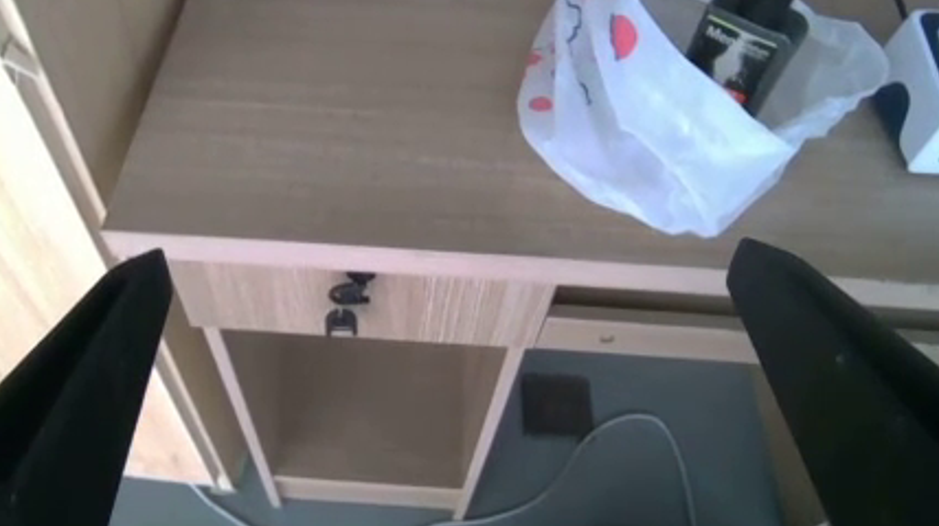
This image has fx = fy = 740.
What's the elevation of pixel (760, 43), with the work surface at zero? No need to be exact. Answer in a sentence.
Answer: It's 3 inches up.
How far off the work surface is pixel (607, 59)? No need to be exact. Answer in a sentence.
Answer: Its height is 3 inches.
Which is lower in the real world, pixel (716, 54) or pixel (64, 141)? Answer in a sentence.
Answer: It's pixel (64, 141).
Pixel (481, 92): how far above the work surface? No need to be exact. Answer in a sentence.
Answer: Its height is 0 inches.
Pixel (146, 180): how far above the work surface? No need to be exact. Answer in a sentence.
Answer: Its height is 0 inches.
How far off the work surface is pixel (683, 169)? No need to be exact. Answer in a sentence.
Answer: It's 2 inches up.
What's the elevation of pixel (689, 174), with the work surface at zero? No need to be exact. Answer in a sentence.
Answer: It's 2 inches up.
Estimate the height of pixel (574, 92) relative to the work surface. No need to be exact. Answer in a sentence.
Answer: Its height is 2 inches.
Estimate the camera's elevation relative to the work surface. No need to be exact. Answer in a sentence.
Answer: The camera is at 15 inches.
